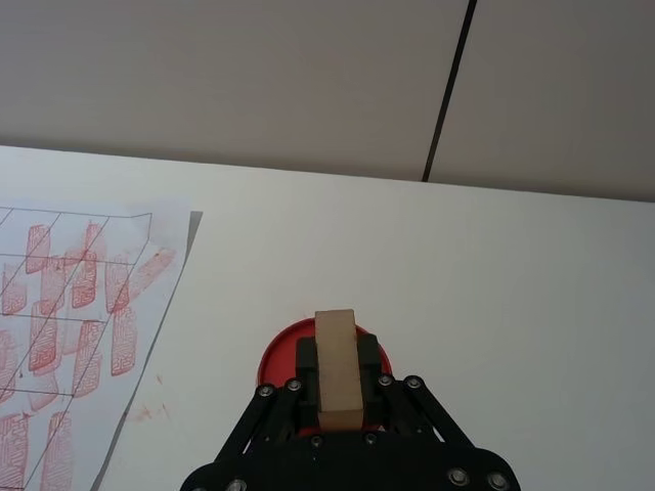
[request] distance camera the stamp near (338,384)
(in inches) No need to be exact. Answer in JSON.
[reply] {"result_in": 6}
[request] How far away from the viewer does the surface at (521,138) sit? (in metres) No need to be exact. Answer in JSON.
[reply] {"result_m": 0.26}
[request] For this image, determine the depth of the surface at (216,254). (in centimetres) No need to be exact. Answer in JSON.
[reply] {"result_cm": 25}
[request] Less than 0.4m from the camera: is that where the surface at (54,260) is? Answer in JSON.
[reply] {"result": true}
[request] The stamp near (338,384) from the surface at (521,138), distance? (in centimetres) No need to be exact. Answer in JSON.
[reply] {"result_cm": 21}
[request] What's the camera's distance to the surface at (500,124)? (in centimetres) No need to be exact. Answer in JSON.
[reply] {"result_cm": 26}
